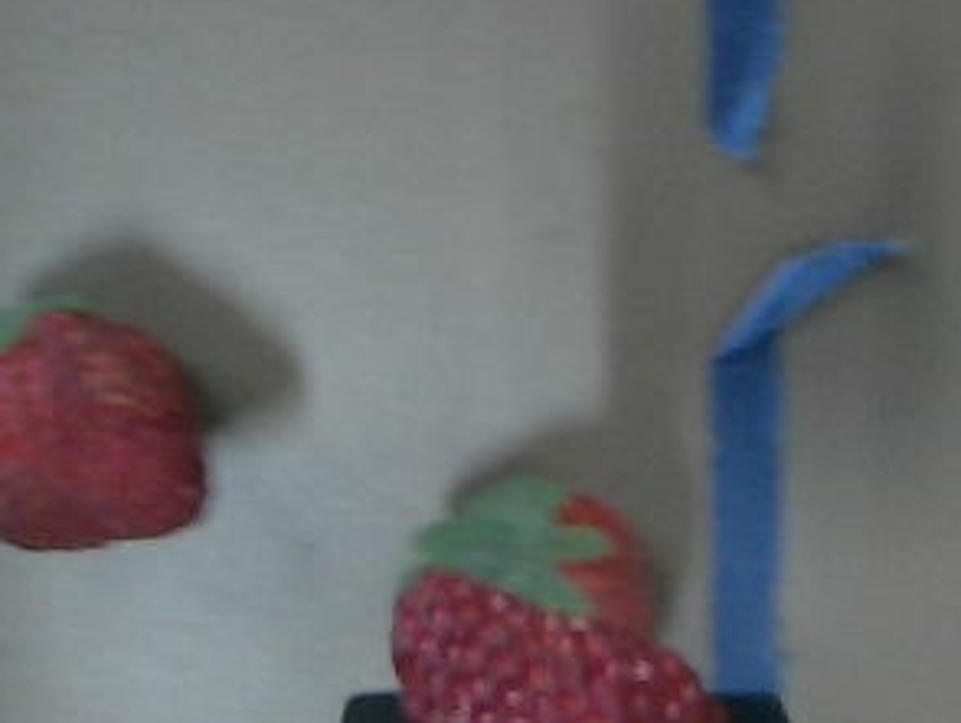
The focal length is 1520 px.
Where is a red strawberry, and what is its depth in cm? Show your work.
Location: (63, 417)
Edges: (44, 303), (87, 547)
Size in the image = sqrt((87 - 44)^2 + (547 - 303)^2) = 248 px
Physical size ≈ 3.1 cm
Depth = focal length * physical size / size in the image = 1520 * 3.1 / 248 = 19.0 cm
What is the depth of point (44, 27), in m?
0.204
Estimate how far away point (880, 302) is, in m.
0.197
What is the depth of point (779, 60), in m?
0.194
